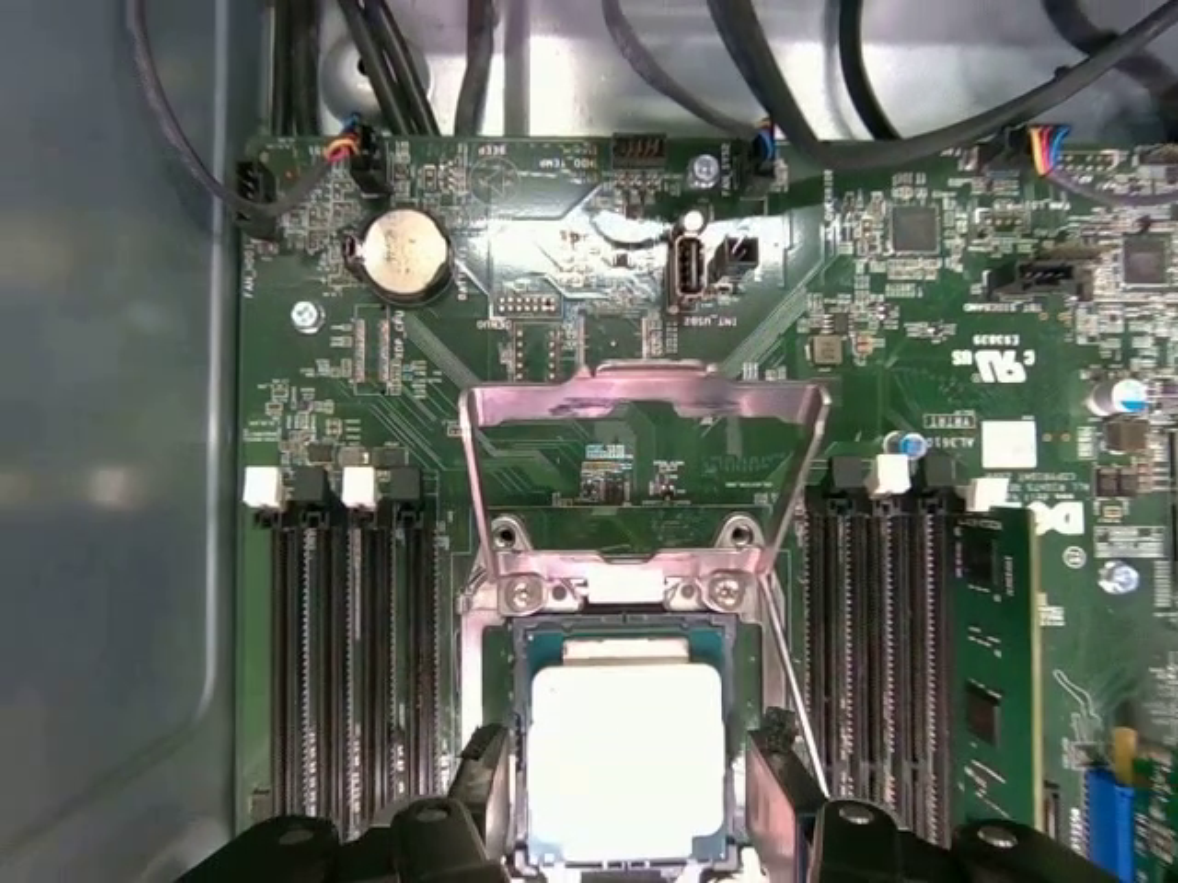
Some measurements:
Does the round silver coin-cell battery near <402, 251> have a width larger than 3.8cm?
no
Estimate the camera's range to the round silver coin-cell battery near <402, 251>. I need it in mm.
168mm
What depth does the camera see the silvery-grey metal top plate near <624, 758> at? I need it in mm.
164mm
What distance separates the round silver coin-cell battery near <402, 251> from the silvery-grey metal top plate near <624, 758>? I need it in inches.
5.0in
